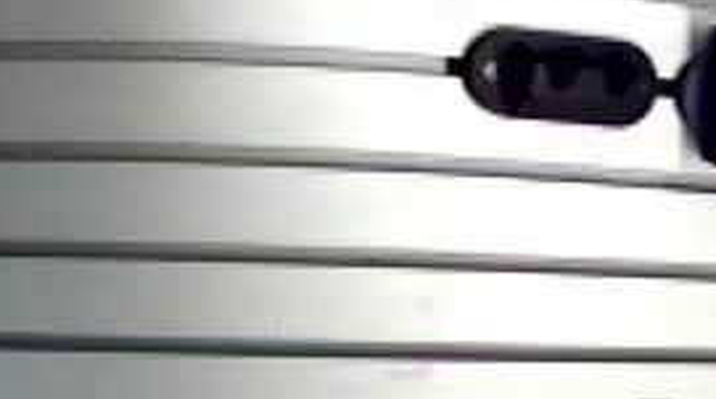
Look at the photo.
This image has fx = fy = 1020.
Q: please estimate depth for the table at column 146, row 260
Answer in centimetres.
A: 50.0 cm
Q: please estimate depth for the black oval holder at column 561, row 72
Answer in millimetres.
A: 503 mm
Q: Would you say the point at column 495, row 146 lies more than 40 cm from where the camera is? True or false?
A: true
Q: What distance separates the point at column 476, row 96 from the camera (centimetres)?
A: 49.9 cm
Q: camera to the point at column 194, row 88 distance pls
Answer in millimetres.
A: 485 mm
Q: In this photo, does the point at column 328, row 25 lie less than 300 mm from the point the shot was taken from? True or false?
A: false
